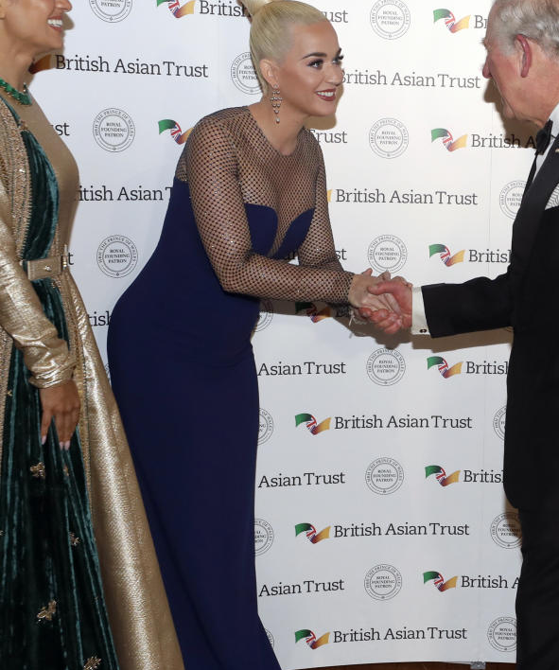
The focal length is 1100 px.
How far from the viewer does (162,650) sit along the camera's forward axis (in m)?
2.76

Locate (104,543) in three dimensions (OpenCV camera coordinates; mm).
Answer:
(-429, 511, 2693)

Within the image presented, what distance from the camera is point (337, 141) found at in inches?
141

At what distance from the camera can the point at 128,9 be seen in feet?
10.9

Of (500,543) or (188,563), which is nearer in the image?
(188,563)

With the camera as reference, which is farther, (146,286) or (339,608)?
(339,608)

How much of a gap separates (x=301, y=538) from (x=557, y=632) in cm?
136

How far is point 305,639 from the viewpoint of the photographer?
3.77 metres

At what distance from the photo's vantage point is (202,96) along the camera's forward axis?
11.3 feet

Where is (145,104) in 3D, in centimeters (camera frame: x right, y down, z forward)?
(-41, -70, 337)

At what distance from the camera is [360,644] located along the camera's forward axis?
3.81 metres

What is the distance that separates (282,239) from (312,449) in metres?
0.82

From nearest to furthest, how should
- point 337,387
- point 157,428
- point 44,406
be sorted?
point 44,406 < point 157,428 < point 337,387

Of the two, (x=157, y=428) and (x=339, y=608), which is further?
(x=339, y=608)

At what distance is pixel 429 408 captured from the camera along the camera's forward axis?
12.2 feet

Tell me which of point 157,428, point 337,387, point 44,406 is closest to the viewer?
point 44,406

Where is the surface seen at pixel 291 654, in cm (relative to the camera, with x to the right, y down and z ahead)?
(4, 110, 376)

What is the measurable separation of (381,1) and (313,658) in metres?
2.20

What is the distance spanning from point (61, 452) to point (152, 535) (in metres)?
0.70

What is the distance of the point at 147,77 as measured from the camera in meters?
3.37

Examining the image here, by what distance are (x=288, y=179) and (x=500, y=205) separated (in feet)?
2.63

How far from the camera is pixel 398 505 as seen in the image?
12.4 ft

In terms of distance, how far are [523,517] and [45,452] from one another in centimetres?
113
